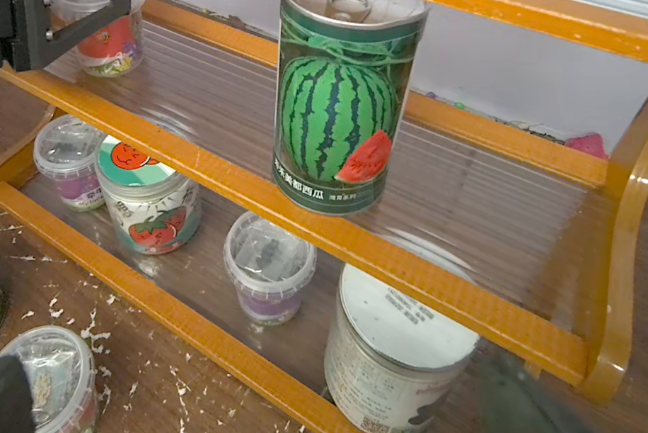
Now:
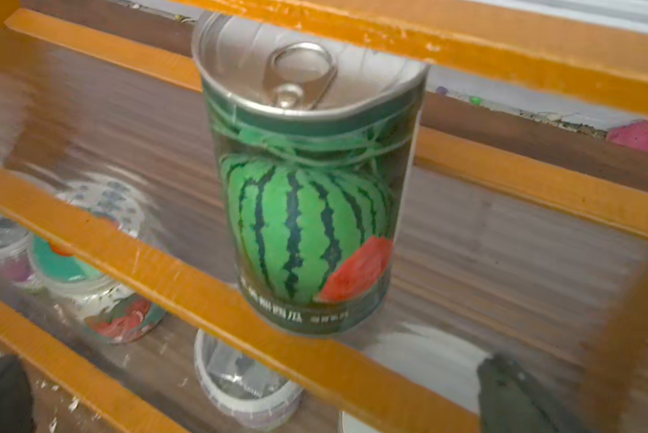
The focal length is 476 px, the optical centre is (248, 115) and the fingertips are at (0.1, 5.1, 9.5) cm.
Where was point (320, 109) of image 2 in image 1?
[363, 23]
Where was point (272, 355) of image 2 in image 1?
[299, 223]
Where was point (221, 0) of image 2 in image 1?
out of view
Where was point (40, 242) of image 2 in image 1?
[105, 155]
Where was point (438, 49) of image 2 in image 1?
out of view
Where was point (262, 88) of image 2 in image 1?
[325, 13]
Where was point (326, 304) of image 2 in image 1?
[342, 183]
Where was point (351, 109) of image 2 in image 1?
[382, 25]
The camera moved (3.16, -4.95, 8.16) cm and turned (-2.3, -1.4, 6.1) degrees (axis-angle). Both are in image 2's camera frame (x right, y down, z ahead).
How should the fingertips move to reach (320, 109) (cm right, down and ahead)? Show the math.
Same point in image 1: (363, 23)
Lens distortion: small, but non-square pixels can throw off triangulation
Depth ≈ 12.5 cm
Right of the camera = (x − centre x) × depth ÷ focal length = (320 − 248) × 12.5 ÷ 476 = 1.9 cm
Down from the camera = (y − centre y) × depth ÷ focal length = (109 − 115) × 12.5 ÷ 476 = -0.2 cm
Offset = (right, down, depth) − fingertips = (1.9, -0.2, 12.5) − (0.1, 5.1, 9.5) = (1.8, -5.3, 3.0) cm
If I closed now, would that point be between the fingertips? no
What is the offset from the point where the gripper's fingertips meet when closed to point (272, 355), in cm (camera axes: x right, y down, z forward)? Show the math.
Same point in image 1: (299, 223)
Lens distortion: small
Corrected for the turn = (299, 223) rotated by (2.3, 1.4, -6.1) degrees = (320, 197)
Parallax in y = 197 − 355 = -158 px
Pixels from centre = 197 − 115 = 82 px
Depth = (focal length × move down − pixels from centre × move ahead) ÷ parallax = (476 × (-4.95) − 82 × 8.16) ÷ (-158) = (-2356.2 − 669.12) ÷ (-158) = -3025.32 ÷ (-158) = 19.1 cm
Right of the camera ≈ 1.0 cm
Down from the camera ≈ 9.0 cm
Offset = (right, down, depth) − fingertips = (1.0, 9.0, 19.1) − (0.1, 5.1, 9.5) = (0.9, 3.9, 9.6) cm
If I closed now, would that point be between the fingertips? no
